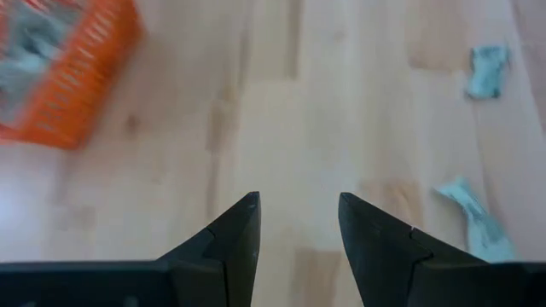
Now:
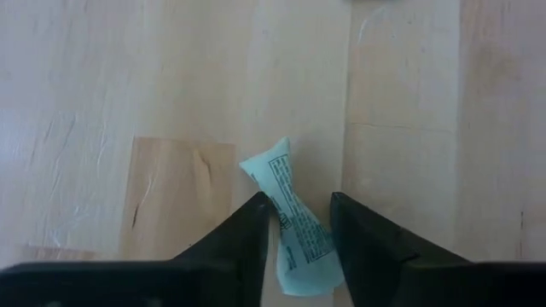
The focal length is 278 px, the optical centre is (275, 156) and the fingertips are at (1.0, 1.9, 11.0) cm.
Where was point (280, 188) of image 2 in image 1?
[472, 200]
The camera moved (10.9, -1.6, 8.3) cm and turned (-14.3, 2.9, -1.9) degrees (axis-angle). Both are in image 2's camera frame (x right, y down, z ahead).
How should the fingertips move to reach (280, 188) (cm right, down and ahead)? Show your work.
Same point in image 1: (472, 200)
Lens distortion: small
Corrected for the turn = (472, 200) rotated by (14.3, -2.9, 1.9) degrees = (449, 136)
Disparity in x = 449 - 280 = 169 px
Pixels from centre = 449 - 275 = 174 px
Depth = (focal length * move right - pixels from centre * move ahead) / disparity = (278 * 10.9 - 174 * 8.3) / 169 = (3030.2 - 1444.2) / 169 = 1586 / 169 = 9.4 cm
Right of the camera = (x - centre x) * depth / focal length = (280 - 275) * 9.4 / 278 = 0.2 cm
Down from the camera = (y - centre y) * depth / focal length = (188 - 156) * 9.4 / 278 = 1.1 cm
From the fingertips = (right, down, depth) - fingertips = (0.2, 1.1, 9.4) - (1.0, 1.9, 11.0) = (-0.8, -0.8, -1.6) cm
Is that point where the fingertips would close? maybe
